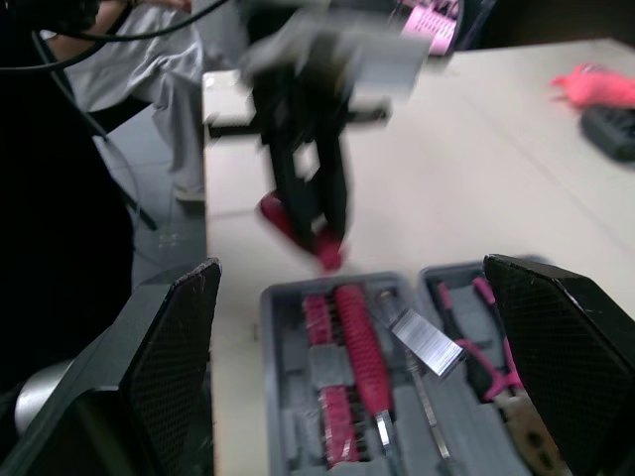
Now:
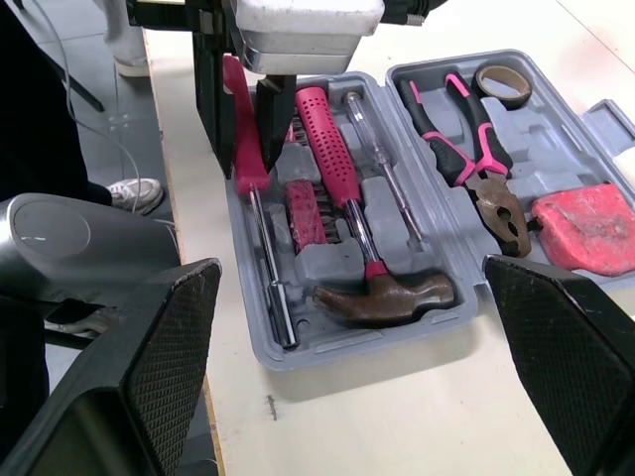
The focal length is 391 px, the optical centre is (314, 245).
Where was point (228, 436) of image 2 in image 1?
out of view
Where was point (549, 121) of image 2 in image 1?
hidden
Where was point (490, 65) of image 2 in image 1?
hidden
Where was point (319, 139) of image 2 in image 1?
[355, 340]
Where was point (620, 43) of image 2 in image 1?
out of view
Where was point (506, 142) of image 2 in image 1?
hidden
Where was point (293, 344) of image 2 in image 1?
out of view
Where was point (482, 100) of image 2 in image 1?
hidden
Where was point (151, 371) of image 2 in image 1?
on the gripper
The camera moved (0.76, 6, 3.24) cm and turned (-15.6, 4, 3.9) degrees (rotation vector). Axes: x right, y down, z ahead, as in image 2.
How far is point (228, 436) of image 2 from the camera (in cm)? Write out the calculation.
Same point in image 1: out of view, so can't triangulate
Estimated depth ≈ 18.6 cm
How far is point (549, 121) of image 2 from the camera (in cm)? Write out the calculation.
Same point in image 1: hidden, so can't triangulate
Estimated depth ≈ 27.5 cm
